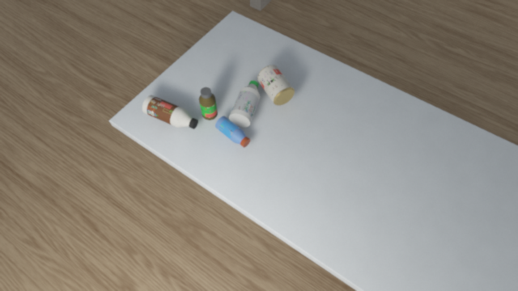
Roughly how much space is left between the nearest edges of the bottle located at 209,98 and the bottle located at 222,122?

3.3cm.

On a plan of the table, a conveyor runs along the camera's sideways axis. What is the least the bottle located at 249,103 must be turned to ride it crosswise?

14°.

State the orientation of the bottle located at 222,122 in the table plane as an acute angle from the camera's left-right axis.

42°.

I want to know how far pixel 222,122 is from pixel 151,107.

21.0cm.

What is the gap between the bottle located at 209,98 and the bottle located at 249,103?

4.6cm.

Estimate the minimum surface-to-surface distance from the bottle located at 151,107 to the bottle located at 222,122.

5.2cm.

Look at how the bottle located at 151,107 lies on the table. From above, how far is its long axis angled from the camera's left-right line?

26°.

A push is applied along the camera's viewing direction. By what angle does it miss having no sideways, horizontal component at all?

30°.

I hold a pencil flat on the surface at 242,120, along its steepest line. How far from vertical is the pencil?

1°.

